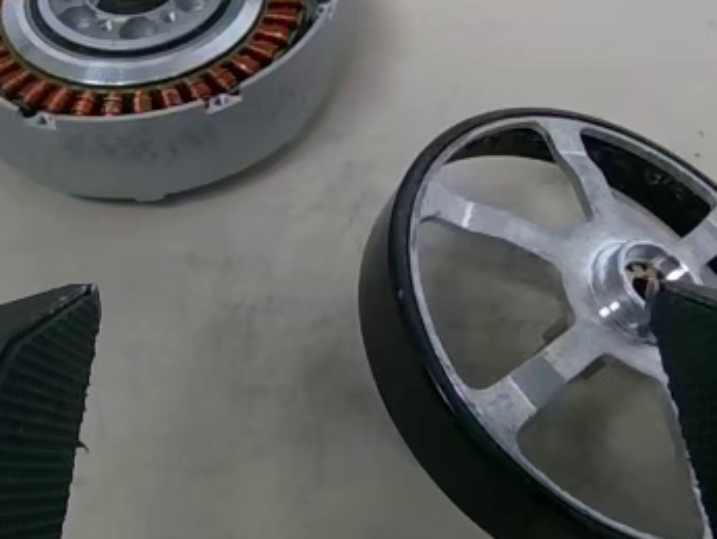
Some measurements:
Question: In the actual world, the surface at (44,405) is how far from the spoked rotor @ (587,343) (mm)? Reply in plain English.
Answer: roughly 85 millimeters

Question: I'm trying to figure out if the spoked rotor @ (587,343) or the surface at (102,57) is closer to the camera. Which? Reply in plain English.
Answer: The spoked rotor @ (587,343), I think.

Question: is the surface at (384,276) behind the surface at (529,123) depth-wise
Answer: No.

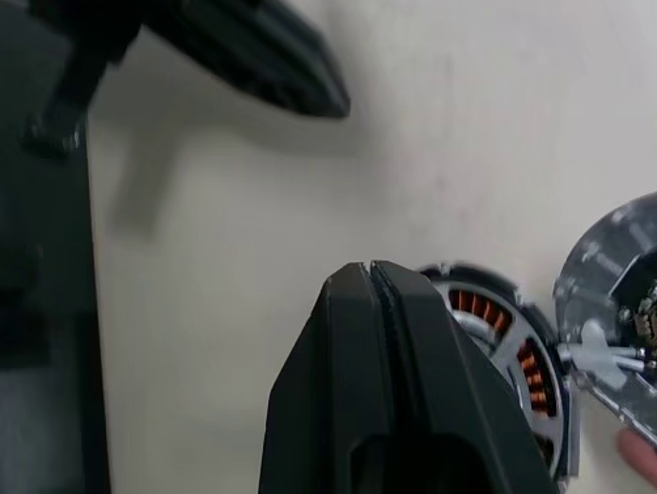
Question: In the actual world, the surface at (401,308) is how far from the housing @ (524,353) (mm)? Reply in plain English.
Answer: roughly 139 millimeters

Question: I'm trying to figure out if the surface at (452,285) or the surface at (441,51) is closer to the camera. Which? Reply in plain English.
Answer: The surface at (452,285), I think.

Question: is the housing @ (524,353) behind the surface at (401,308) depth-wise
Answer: Yes.

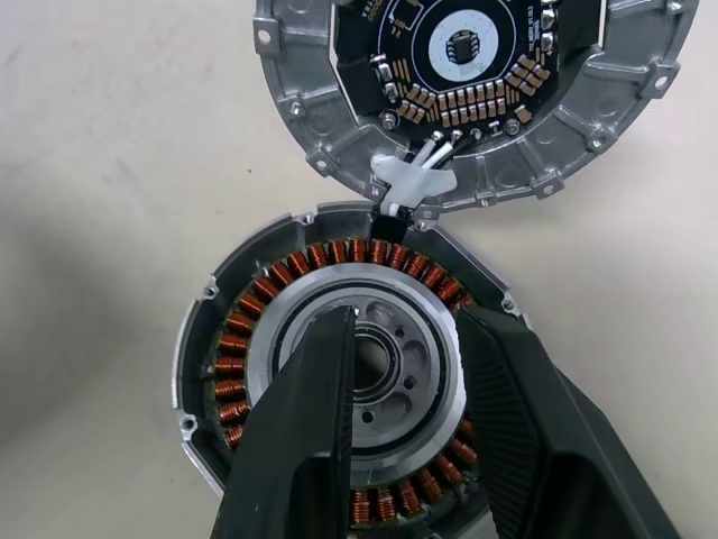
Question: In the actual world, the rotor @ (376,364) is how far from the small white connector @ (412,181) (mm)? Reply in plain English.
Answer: roughly 51 millimeters

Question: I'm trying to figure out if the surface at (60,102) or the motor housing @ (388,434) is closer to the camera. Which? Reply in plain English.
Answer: The motor housing @ (388,434), I think.

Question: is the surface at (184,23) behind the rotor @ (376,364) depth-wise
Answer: Yes.

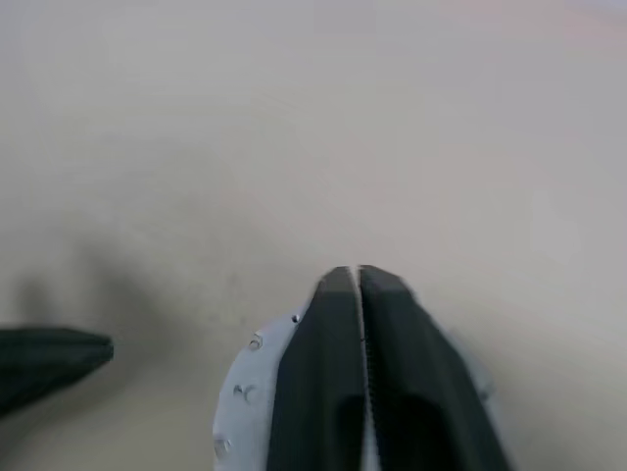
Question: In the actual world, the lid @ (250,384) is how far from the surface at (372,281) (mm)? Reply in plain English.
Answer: roughly 59 millimeters

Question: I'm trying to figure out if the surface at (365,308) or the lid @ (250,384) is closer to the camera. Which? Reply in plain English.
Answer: The surface at (365,308), I think.

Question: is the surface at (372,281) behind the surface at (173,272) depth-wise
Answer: No.

